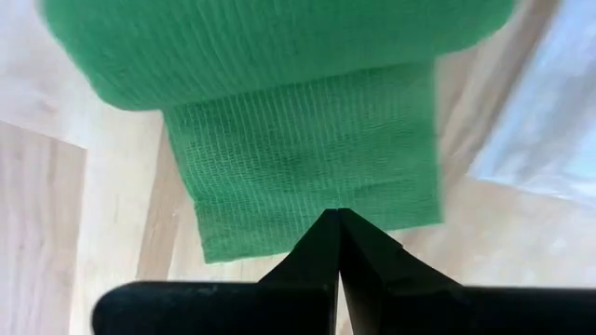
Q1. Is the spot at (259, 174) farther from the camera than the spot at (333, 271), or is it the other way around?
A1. the spot at (259, 174)

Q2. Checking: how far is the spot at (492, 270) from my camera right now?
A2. ~135 mm

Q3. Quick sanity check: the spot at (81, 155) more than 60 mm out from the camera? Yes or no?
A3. yes

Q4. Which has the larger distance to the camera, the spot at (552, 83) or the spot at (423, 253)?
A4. the spot at (423, 253)

